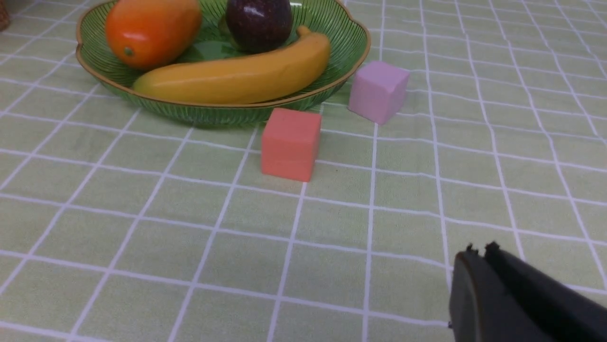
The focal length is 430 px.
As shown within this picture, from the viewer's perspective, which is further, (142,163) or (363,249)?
(142,163)

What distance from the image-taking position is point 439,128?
1.176ft

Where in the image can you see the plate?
(341, 76)

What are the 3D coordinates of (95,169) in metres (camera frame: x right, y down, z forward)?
(-0.148, -0.006, 0.294)

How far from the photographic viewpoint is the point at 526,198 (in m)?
0.30

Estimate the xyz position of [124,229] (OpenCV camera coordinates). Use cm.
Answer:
(-11.3, 3.0, 25.9)

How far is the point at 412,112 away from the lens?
1.223ft

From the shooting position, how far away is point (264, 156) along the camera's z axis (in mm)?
290

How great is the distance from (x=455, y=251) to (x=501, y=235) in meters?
0.04

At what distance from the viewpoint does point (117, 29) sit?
0.34 meters

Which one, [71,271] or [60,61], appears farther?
[60,61]

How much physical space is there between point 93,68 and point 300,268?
0.752 ft

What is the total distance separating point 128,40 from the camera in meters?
0.34

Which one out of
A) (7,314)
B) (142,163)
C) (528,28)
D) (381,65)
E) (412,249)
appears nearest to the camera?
(7,314)

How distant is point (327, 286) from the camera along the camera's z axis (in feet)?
0.79

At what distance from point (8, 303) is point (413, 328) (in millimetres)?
208

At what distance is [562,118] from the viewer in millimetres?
382

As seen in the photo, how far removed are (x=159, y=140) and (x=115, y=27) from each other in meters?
0.10
